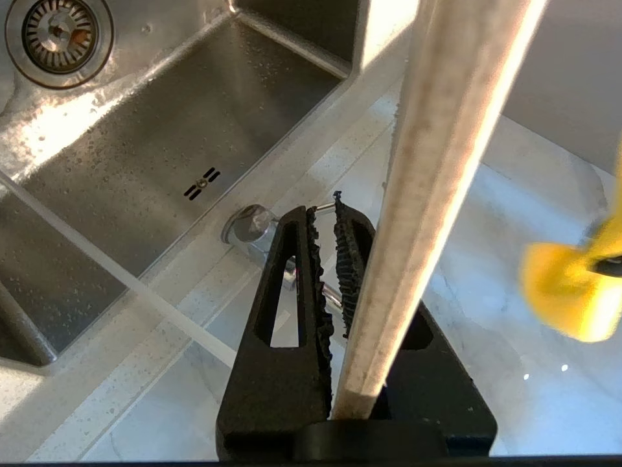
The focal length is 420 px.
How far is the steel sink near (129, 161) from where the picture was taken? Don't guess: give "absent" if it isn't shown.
Around 49.4 centimeters.
